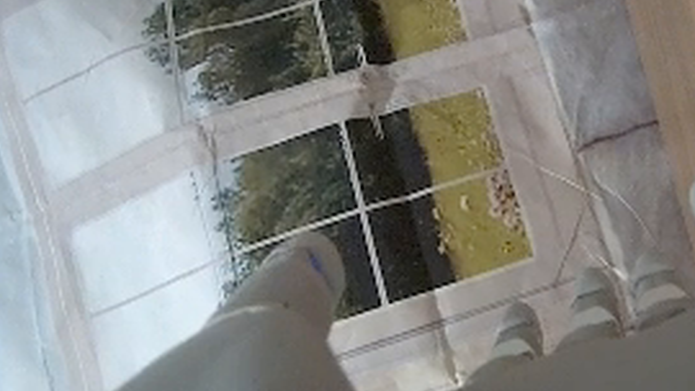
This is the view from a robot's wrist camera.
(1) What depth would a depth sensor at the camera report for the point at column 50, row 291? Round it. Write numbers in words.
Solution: Sixty-two centimetres.
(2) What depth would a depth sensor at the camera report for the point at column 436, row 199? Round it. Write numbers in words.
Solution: Forty-eight centimetres.
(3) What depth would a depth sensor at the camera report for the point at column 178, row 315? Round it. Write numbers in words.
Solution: Fifty-four centimetres.
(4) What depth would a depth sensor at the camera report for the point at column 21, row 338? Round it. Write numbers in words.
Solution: Sixty-three centimetres.
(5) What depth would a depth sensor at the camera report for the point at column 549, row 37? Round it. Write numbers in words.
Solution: Forty-nine centimetres.
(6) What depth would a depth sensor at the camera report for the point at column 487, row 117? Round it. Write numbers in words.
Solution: Forty-nine centimetres.
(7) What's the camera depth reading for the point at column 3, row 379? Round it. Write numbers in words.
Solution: Sixty-four centimetres.
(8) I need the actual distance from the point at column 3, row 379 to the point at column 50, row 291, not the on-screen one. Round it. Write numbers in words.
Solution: Nine centimetres.
